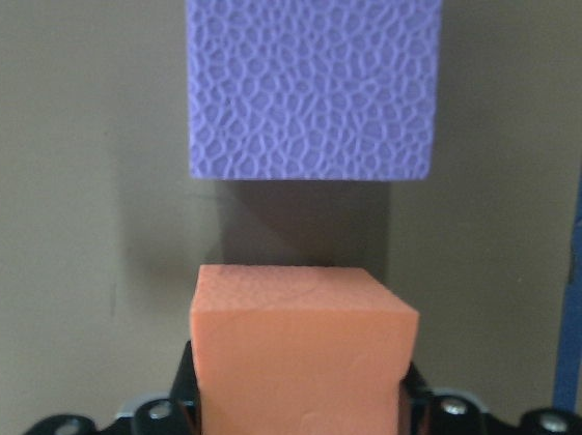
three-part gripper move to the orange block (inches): right by 0, up by 1 and back by 1
